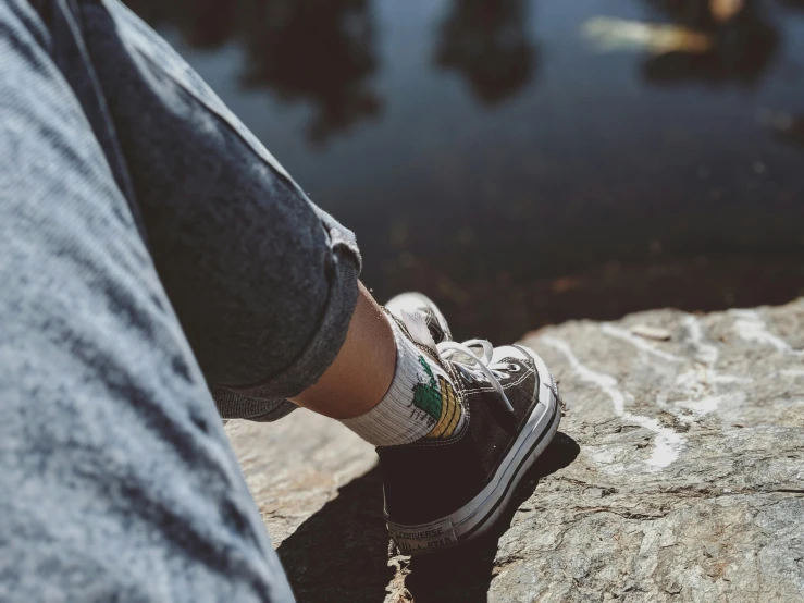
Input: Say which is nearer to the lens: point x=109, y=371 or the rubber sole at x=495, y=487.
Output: point x=109, y=371
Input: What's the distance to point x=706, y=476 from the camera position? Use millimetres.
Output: 980
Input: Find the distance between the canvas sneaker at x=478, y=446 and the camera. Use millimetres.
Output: 971
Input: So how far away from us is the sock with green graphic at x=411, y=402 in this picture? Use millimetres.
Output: 904
